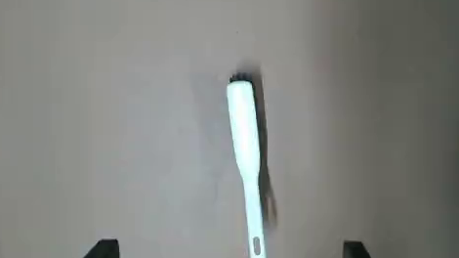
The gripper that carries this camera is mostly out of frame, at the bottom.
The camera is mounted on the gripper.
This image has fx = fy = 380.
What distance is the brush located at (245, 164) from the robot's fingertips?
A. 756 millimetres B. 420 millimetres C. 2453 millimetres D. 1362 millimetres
B

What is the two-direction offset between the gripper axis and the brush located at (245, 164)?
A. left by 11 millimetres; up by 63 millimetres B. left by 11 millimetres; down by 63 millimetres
B

